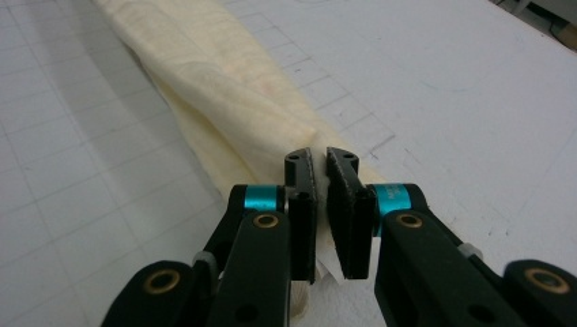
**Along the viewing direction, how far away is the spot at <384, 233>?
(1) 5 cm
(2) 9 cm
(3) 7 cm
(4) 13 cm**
(3) 7 cm

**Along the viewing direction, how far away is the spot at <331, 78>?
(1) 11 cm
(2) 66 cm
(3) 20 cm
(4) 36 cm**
(3) 20 cm

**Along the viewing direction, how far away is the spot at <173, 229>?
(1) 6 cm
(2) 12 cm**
(2) 12 cm

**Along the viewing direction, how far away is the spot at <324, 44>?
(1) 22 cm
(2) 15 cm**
(1) 22 cm

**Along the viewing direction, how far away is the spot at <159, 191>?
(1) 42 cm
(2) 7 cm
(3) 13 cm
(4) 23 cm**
(3) 13 cm

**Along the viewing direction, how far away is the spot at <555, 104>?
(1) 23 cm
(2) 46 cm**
(1) 23 cm

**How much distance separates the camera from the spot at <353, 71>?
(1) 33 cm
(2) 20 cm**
(2) 20 cm

